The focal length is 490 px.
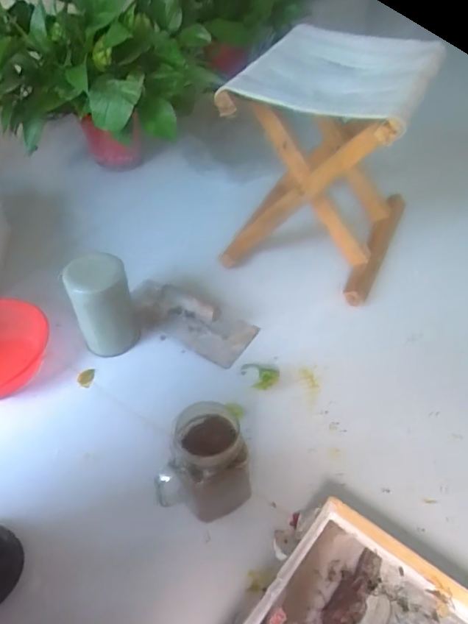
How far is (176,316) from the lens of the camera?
0.78 m

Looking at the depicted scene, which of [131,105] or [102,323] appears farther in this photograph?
[131,105]

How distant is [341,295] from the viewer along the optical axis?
824 mm

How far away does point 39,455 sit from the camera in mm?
628

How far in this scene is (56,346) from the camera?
30.69 inches

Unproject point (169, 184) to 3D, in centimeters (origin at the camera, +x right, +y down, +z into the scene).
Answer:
(-15.3, -30.3, 115.9)

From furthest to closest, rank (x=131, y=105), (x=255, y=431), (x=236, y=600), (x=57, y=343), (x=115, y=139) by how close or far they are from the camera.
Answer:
(x=115, y=139)
(x=131, y=105)
(x=57, y=343)
(x=255, y=431)
(x=236, y=600)

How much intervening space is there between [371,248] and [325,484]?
0.45m

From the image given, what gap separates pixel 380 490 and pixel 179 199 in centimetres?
80.2

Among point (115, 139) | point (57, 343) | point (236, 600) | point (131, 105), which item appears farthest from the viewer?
point (115, 139)

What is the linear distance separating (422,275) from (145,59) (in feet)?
2.30

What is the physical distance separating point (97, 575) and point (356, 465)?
0.33 m

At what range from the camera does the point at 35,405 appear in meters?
0.68

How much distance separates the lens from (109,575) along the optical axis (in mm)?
530

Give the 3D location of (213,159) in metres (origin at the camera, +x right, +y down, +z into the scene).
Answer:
(-0.050, -0.367, 1.174)

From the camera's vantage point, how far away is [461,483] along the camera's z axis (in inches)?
23.25

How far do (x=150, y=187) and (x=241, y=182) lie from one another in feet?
0.72

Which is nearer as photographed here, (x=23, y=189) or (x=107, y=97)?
(x=107, y=97)

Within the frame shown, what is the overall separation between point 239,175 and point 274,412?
69.4 centimetres

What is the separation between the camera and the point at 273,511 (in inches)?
22.57

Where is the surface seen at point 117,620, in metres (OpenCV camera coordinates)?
(-0.119, 0.316, 0.501)

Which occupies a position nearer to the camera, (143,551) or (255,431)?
(143,551)

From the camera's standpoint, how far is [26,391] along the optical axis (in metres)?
0.70
